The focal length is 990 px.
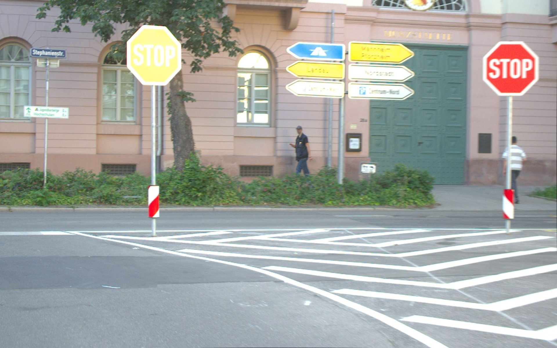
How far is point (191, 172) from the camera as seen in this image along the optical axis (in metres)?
24.0

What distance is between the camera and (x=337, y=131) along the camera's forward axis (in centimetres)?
3040

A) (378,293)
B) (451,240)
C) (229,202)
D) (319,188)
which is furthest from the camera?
(319,188)

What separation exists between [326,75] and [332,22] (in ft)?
18.6

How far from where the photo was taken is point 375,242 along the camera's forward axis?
14.8 metres

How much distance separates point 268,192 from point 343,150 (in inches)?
251

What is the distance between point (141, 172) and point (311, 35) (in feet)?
25.2

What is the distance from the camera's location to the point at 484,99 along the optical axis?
32139 millimetres

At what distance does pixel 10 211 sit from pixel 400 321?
13314 millimetres

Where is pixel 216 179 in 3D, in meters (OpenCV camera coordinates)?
(-1.45, 0.22, 23.83)

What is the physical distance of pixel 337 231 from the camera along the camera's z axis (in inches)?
644

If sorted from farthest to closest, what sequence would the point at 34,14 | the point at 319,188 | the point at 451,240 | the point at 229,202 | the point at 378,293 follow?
the point at 34,14, the point at 319,188, the point at 229,202, the point at 451,240, the point at 378,293

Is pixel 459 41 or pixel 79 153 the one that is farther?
pixel 459 41

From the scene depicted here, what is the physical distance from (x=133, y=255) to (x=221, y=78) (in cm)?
1709

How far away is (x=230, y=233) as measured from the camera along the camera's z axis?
1589 centimetres

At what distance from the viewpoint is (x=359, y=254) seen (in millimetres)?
13165

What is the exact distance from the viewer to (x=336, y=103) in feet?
99.7

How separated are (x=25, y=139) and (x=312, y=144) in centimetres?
835

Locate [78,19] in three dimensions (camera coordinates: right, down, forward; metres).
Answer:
(-4.75, -3.61, 23.86)

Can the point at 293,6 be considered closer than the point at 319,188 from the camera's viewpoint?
No

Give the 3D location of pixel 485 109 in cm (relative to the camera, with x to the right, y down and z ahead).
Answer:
(676, -196, 3214)

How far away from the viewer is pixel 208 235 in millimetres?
15440

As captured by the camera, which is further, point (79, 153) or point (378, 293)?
point (79, 153)
